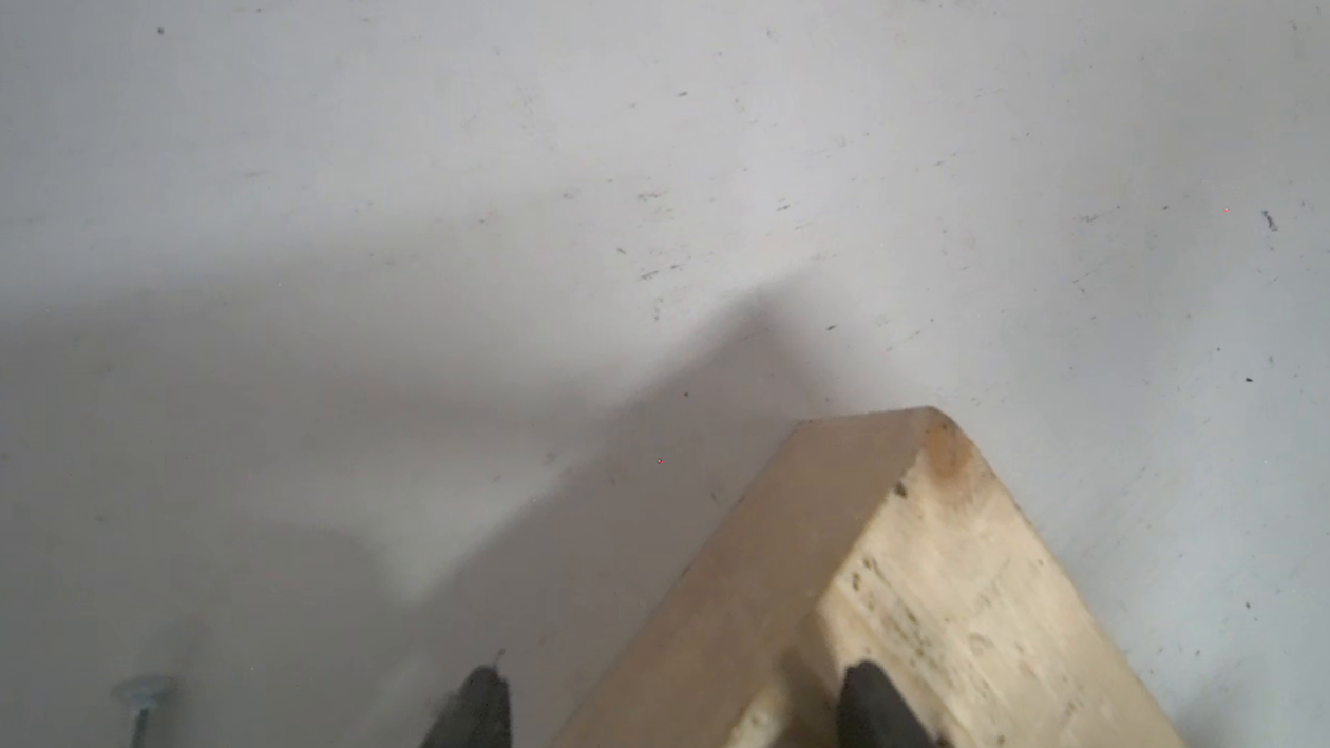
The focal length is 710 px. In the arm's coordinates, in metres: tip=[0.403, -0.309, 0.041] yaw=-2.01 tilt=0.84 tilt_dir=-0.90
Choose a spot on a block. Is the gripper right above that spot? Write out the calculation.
Block: pixel (878, 557)
Where the gripper would land: (585, 652)
Gap right in the picture ~ 0.030 m
Gap up in the picture ~ 0.016 m
Picture right, in the arm's axes = (cos(yaw), sin(yaw)) = (cos(-2.01), sin(-2.01)) = (-0.425, -0.905)
Picture up, in the arm's axes = (-sin(yaw), cos(yaw)) = (0.905, -0.425)
Move = gap right * picture right + gap up * picture up = 0.030 * (-0.425, -0.905) + 0.016 * (0.905, -0.425) = (0.002, -0.034) m
Target = tip + move = (0.403, -0.309) + (0.002, -0.034) = (0.405, -0.343) m
Length of the move = sqrt(0.002**2 + (-0.034)**2) = 0.034 m
Lined up (within 0.02 m)? 0.034 >= 0.02, so no
